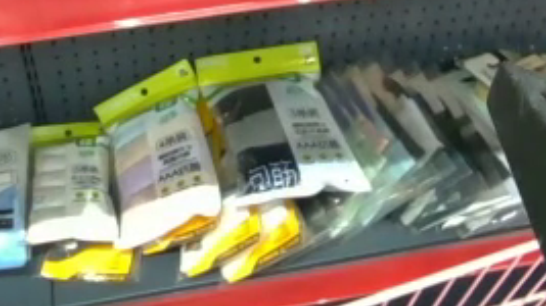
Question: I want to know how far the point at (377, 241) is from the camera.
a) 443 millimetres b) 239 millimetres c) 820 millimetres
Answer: c

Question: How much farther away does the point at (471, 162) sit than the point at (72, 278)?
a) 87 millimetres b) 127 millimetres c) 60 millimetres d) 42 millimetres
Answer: b

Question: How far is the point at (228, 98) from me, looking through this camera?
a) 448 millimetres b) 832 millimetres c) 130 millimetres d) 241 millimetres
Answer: b

